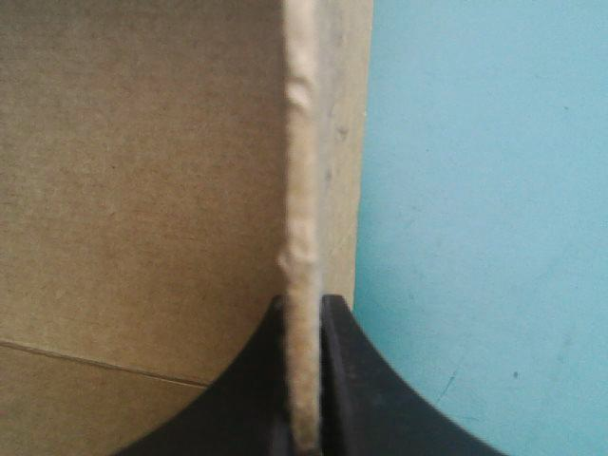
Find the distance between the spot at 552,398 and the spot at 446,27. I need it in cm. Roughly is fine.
That's roughly 24cm.
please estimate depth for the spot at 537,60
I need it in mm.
Approximately 302mm.
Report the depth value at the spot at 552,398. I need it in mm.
About 279mm.
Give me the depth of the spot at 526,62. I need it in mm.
Around 303mm.
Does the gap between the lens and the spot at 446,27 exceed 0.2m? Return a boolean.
True
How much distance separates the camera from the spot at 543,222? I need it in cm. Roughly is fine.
Its depth is about 29cm.
